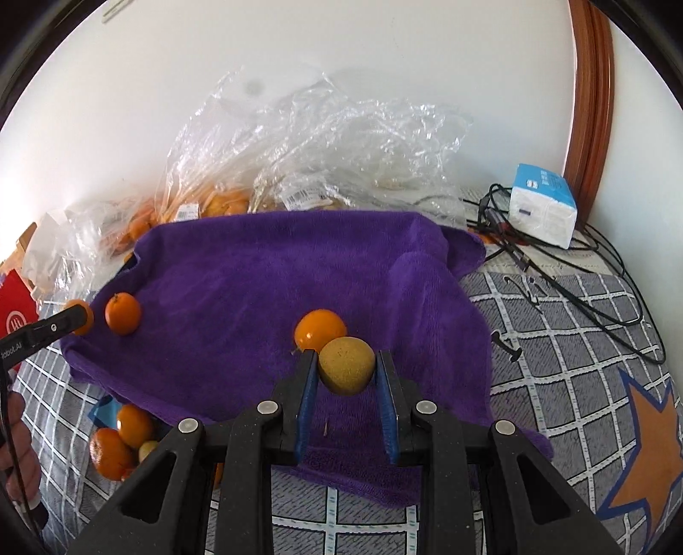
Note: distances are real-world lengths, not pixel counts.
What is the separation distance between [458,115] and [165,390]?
40.8 centimetres

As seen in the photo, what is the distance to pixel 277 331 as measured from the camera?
7.40 inches

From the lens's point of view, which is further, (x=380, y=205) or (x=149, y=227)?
(x=149, y=227)

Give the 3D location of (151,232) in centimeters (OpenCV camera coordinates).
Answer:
(-25.0, -7.5, 26.4)

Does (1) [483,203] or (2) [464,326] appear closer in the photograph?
(2) [464,326]

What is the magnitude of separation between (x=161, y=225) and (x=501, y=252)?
40.1cm

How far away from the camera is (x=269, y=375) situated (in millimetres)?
163

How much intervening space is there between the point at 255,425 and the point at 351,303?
0.142m

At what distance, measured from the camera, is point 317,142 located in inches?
11.35

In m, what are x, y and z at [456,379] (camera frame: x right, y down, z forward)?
(0.058, 0.047, 0.126)

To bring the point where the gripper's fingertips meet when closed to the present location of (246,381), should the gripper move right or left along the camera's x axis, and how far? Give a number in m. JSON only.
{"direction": "left", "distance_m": 0.068}

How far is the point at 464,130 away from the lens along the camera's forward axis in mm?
260

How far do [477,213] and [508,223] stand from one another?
0.151ft

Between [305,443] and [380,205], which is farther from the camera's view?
[380,205]

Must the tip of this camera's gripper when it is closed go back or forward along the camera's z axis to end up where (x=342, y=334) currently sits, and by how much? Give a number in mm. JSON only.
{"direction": "forward", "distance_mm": 31}

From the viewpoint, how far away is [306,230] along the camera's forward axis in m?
0.251

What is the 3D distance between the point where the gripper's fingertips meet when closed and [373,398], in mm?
35

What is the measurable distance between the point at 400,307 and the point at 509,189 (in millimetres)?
331

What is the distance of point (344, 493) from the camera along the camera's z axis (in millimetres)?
112

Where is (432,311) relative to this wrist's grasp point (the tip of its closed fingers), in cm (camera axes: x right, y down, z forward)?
(5.1, -2.4, 2.4)

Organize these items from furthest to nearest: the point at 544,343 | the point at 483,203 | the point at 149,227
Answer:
1. the point at 149,227
2. the point at 483,203
3. the point at 544,343

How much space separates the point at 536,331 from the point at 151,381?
0.307 metres

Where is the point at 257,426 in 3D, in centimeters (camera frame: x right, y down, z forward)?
(-2.6, 4.0, 6.8)

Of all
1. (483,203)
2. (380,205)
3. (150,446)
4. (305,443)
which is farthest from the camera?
(483,203)

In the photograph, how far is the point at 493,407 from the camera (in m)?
0.132

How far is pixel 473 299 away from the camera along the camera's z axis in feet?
0.634

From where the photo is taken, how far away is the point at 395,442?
6.8 centimetres
